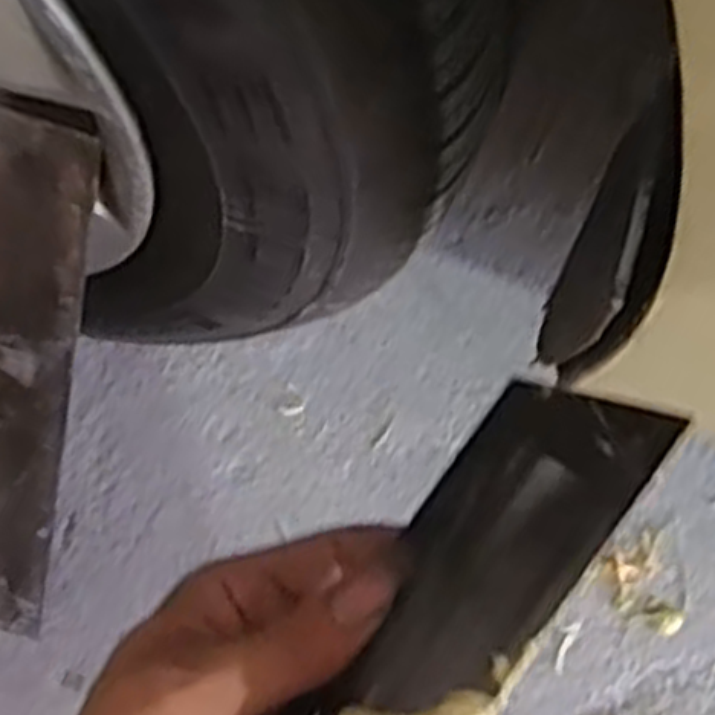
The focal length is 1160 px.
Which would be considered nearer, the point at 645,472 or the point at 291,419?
the point at 645,472

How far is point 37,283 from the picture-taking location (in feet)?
1.43

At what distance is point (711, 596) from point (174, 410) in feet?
1.05

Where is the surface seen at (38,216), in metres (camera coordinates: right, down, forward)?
(-0.115, -0.051, 0.415)

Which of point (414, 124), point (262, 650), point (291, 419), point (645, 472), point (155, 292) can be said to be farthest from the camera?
point (291, 419)

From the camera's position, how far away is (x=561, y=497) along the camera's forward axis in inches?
10.88

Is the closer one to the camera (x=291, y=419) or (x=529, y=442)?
(x=529, y=442)

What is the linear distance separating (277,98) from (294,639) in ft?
0.45

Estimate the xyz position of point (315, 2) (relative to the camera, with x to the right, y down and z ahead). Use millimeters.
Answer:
(-10, -80, 269)

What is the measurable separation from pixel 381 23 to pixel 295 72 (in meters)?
0.02

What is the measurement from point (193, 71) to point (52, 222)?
0.474ft

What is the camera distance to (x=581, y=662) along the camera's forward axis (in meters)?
0.64

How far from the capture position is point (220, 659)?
28.7 centimetres

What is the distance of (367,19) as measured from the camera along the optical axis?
277mm

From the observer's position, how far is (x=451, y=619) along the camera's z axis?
0.28m

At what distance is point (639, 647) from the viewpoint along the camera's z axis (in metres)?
0.65

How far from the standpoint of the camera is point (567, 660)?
64.1 centimetres

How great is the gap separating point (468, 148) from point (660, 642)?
1.294ft

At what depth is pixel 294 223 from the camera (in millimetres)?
366

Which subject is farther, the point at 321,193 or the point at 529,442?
the point at 321,193

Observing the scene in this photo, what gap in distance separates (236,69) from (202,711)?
158 mm

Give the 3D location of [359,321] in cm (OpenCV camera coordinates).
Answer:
(0.1, -2.1, 68.5)

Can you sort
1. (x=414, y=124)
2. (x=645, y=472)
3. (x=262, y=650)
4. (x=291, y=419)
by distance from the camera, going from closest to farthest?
(x=645, y=472), (x=262, y=650), (x=414, y=124), (x=291, y=419)
